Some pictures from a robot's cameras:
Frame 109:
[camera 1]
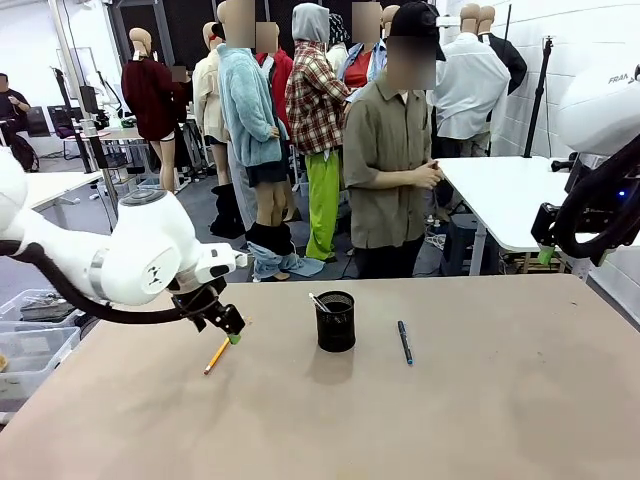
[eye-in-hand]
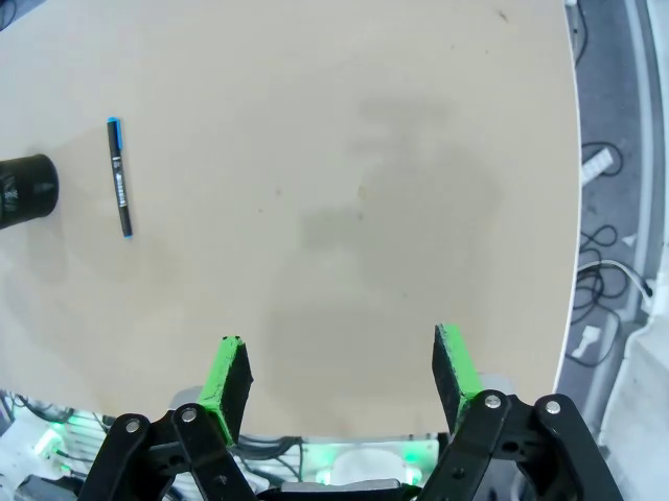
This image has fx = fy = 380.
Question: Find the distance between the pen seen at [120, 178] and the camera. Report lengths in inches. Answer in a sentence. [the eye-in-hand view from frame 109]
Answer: I'd estimate 13.9 in.

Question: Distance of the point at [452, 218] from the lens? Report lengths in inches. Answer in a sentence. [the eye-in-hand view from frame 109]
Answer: It's roughly 13.7 in from the lens.

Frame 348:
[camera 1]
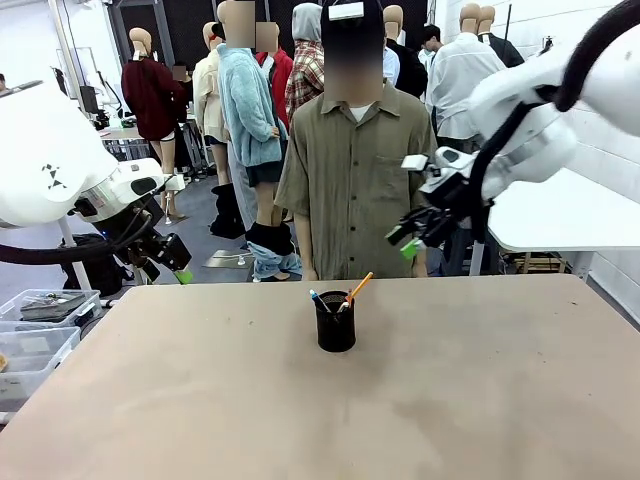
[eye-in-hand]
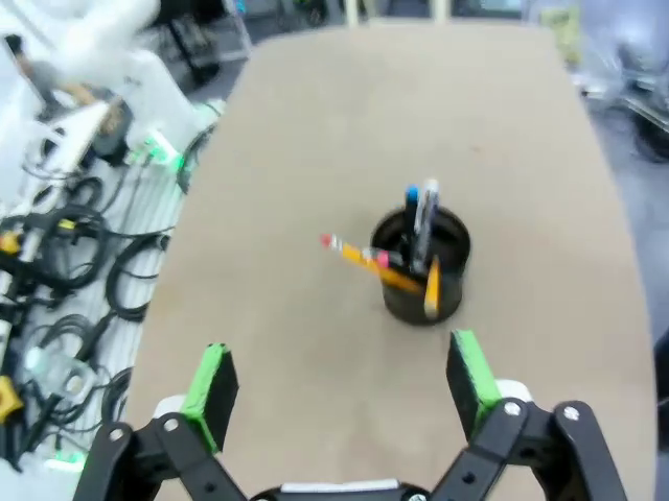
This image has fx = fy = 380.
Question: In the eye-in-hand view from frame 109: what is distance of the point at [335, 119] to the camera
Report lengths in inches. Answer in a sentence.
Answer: I'd estimate 13.0 in.

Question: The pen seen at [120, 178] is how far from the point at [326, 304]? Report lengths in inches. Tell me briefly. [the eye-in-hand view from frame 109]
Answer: Around 10.2 in, point to point.

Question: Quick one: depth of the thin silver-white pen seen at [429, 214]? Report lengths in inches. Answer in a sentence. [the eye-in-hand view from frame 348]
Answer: It's roughly 11.6 in from the lens.

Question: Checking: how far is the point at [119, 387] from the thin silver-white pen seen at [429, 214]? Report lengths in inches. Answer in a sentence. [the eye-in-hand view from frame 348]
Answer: They're about 22.5 in apart.

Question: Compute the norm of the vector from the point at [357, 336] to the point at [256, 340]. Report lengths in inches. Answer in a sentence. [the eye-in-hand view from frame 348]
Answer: It's about 4.3 in.

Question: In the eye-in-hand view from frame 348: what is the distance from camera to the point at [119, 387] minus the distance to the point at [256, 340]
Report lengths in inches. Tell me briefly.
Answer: About 6.1 in further away.

